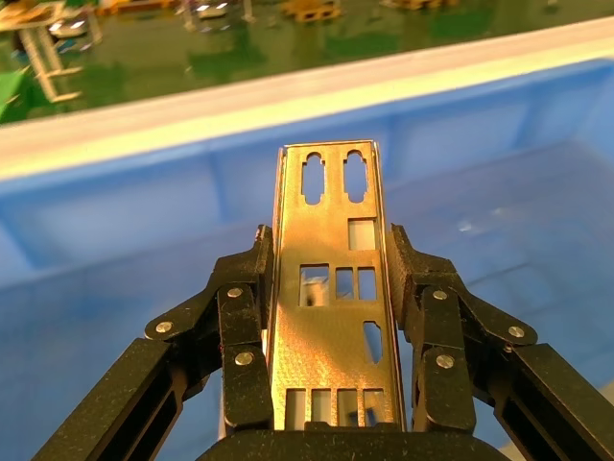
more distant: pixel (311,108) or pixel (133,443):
Pixel (311,108).
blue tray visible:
True.
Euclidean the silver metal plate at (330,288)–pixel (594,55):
55.0 centimetres.
